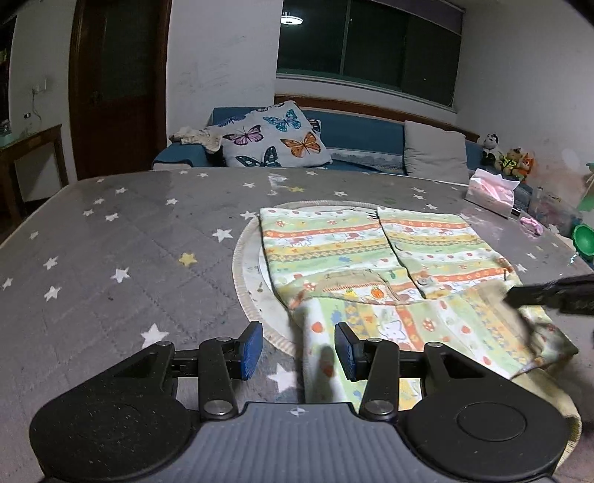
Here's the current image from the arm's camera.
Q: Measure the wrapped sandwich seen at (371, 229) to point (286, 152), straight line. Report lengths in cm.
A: I can't see the wrapped sandwich here.
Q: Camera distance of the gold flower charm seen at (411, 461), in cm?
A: I don't see the gold flower charm anywhere in the frame.
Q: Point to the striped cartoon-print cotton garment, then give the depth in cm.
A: (375, 268), 28.6 centimetres
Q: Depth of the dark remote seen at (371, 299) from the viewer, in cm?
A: This image doesn't seem to have a dark remote in it.
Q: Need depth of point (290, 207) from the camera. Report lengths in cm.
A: The camera is 39.6 centimetres from point (290, 207).
